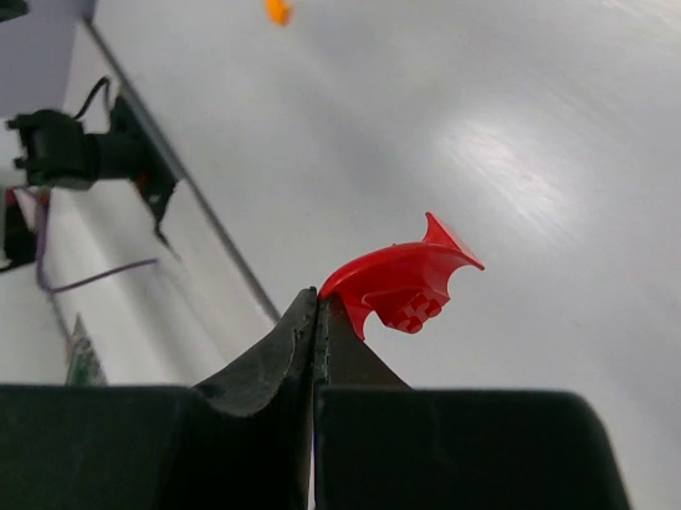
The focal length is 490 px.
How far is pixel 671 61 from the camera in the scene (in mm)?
230

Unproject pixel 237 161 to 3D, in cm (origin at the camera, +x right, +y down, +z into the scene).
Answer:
(-10.6, -9.7, 50.2)

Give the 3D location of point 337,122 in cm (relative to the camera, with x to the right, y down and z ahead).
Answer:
(-0.3, -10.8, 39.3)

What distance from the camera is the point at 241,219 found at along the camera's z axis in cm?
51.1

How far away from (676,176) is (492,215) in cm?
10.0

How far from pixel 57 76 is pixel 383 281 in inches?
34.60

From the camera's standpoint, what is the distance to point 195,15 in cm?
52.2

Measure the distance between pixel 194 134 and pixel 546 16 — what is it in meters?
0.41

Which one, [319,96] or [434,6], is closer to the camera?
[434,6]

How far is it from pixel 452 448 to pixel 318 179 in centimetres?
39.6

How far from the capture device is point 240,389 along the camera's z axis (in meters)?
0.08

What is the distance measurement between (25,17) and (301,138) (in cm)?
59.0

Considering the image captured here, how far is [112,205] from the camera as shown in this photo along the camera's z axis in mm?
774

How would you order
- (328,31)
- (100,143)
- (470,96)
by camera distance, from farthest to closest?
(100,143) → (328,31) → (470,96)

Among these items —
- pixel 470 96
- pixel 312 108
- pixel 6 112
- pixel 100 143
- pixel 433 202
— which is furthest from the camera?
pixel 6 112

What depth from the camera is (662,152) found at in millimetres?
238

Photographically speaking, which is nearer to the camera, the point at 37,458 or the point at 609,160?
the point at 37,458

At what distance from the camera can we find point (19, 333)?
237.8 cm

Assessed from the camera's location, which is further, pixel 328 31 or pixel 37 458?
pixel 328 31

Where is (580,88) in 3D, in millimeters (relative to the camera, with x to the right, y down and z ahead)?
(130, -90, 260)

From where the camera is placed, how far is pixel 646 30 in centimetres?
23.5

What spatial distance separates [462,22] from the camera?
30.2cm

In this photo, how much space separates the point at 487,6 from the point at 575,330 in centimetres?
20.0
